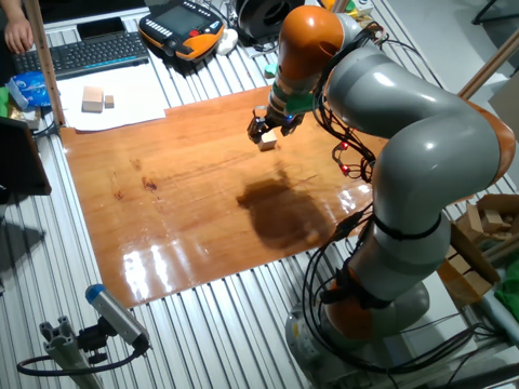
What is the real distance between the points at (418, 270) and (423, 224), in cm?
12.8
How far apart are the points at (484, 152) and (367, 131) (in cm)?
20.5
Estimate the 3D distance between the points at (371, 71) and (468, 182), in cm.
24.8
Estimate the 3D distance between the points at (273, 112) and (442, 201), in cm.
55.4
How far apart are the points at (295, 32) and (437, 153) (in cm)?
39.8
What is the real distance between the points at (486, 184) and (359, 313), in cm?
34.0
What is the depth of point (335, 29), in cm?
96.1
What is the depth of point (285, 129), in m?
1.338
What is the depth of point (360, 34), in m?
0.987
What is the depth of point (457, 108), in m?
0.761
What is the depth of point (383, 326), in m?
0.943
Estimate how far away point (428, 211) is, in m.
0.737
